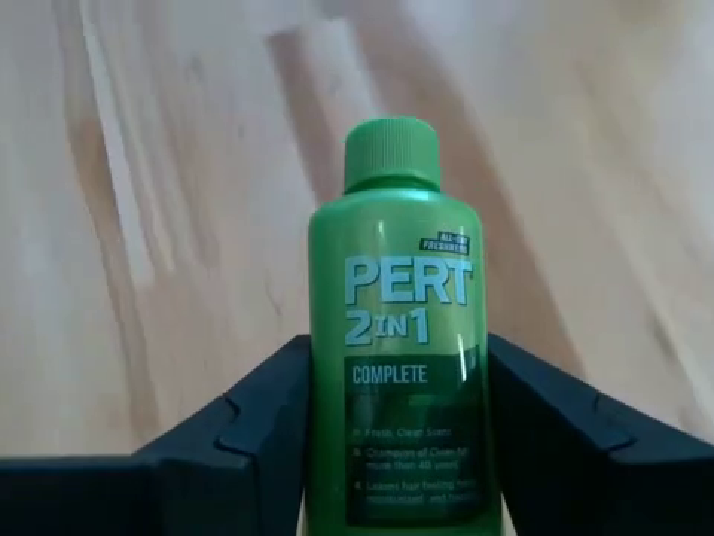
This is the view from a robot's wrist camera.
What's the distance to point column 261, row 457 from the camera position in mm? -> 60
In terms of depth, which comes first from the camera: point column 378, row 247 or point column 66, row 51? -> point column 378, row 247
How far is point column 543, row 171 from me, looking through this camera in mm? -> 220
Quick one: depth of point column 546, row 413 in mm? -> 71
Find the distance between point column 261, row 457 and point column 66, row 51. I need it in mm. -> 239
